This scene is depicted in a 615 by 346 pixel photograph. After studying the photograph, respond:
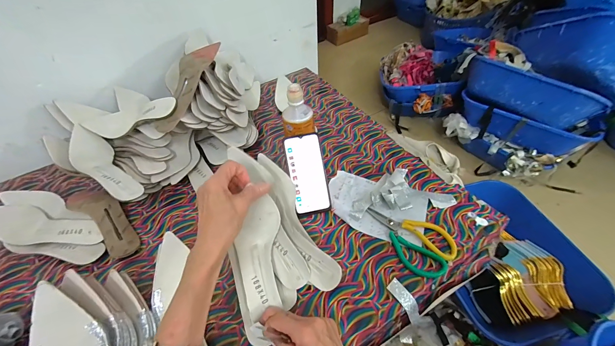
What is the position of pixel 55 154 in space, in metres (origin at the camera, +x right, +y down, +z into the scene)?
(-0.545, -0.040, 0.567)

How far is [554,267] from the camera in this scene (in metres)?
0.990

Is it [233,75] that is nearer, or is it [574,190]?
[233,75]

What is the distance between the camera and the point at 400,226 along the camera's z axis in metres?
0.511

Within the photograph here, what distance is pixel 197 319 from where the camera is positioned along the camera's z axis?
27.1cm

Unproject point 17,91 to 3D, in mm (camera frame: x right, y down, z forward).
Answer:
(-668, -187, 605)

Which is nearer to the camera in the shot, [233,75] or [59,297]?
[59,297]

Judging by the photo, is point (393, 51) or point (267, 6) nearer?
point (267, 6)

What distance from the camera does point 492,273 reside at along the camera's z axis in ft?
3.266

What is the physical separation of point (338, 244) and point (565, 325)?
0.928 meters

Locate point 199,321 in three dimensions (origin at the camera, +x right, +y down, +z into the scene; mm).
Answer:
(-112, 154, 273)

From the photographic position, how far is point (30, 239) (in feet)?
1.714

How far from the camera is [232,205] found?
332mm

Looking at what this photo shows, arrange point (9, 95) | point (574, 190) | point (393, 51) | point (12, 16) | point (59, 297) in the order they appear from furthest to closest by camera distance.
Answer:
point (393, 51)
point (574, 190)
point (9, 95)
point (12, 16)
point (59, 297)

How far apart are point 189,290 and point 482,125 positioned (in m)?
1.609

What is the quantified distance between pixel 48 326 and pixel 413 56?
1979 mm

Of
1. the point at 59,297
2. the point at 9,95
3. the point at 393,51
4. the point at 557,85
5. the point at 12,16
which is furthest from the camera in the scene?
the point at 393,51

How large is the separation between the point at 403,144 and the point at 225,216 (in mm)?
503

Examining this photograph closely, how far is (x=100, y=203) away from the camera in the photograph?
0.550 m

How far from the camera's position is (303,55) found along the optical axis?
914 mm

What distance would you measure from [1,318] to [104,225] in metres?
0.183

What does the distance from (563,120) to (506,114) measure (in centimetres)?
21.3

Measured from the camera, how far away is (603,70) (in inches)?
41.81
